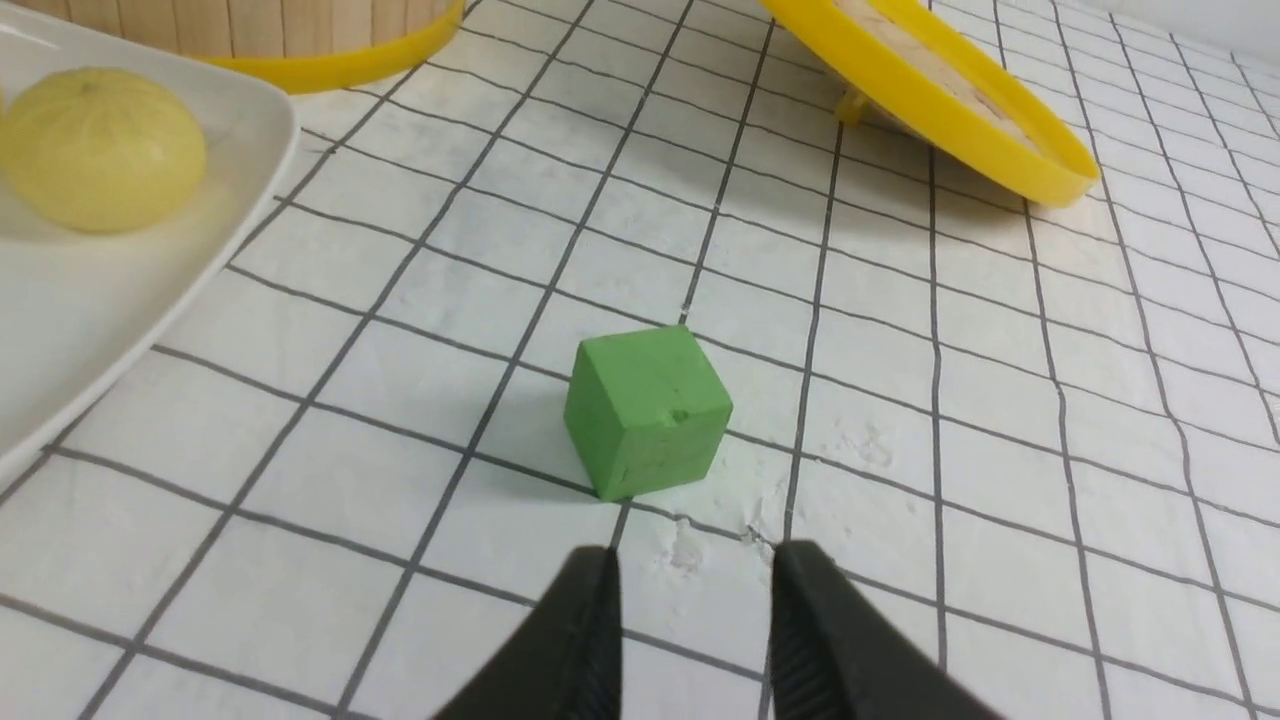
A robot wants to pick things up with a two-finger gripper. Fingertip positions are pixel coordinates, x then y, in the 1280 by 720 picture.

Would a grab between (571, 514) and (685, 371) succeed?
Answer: Yes

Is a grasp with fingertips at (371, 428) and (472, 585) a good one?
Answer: No

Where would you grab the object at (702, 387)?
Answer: [[535, 465], [737, 422]]

